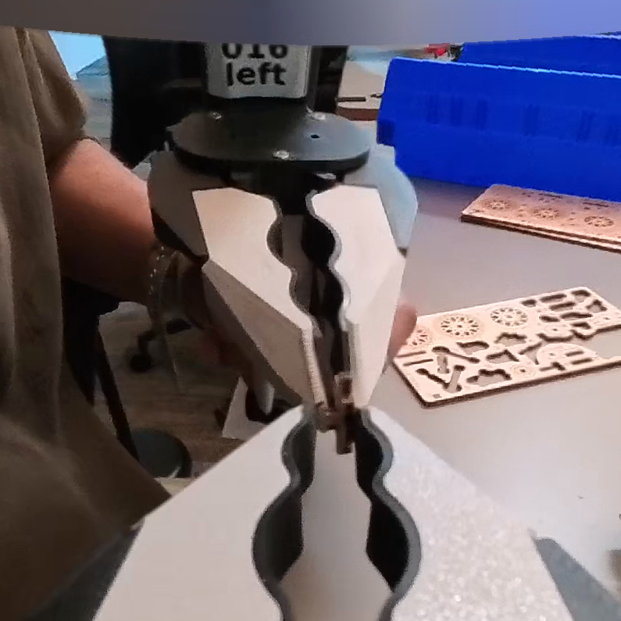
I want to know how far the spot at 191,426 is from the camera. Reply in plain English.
Depth: 59.8 in.

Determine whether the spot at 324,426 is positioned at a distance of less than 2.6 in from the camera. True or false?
False.

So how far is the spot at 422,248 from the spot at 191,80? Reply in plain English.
About 34.6 in apart.

